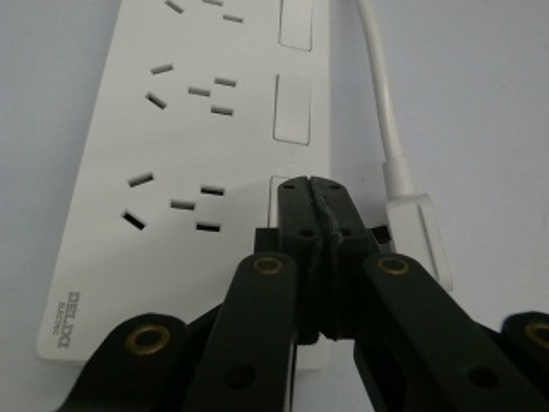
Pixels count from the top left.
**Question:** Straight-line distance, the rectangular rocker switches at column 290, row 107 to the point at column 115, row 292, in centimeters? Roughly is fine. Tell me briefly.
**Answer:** That's roughly 9 cm.

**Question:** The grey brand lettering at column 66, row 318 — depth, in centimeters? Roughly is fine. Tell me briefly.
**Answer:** 11 cm.

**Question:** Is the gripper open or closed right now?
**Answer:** It's closed, or very nearly so, with the two fingertips together.

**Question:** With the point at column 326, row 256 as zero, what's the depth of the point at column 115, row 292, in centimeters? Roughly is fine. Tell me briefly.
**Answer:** Something like 3 cm.

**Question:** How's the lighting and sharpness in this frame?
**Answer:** The lighting is rather dim and the picture is a bit soft, but the main things are still easy to make out.

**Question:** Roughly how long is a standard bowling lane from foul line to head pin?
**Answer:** It's about 18.3 metres, or 60 feet.

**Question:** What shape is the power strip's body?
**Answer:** It's a long, flat rectangle.

